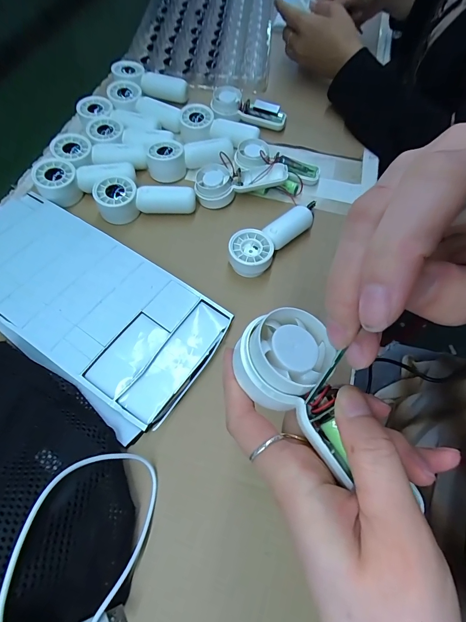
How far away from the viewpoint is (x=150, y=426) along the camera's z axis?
26.4cm

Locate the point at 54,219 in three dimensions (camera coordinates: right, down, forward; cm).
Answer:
(-20.2, -10.3, 35.9)

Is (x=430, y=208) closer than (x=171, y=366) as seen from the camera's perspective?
Yes

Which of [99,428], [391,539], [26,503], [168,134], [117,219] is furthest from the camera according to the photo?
[168,134]

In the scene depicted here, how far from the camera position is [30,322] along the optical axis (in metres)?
0.291

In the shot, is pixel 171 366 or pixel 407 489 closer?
pixel 407 489

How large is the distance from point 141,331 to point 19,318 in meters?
0.111

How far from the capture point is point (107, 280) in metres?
0.318

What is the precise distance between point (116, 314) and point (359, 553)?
0.846 ft

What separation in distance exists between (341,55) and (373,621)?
587 millimetres

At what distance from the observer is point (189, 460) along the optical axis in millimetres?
266

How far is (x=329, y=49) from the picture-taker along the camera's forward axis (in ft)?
1.478

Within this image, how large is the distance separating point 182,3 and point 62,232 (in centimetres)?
57.3

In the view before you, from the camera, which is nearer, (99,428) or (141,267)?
(99,428)

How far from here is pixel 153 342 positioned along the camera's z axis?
295 millimetres

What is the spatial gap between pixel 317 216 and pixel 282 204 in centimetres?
4.7

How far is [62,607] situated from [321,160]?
508mm

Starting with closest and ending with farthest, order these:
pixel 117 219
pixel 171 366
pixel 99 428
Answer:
pixel 99 428
pixel 171 366
pixel 117 219

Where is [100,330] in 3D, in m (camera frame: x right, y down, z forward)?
(-0.122, 0.018, 0.291)

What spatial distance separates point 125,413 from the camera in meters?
0.267

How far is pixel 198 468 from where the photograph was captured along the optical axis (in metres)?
0.265

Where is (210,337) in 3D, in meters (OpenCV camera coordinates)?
(-0.022, 0.026, 0.305)

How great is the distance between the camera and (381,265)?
0.084 metres
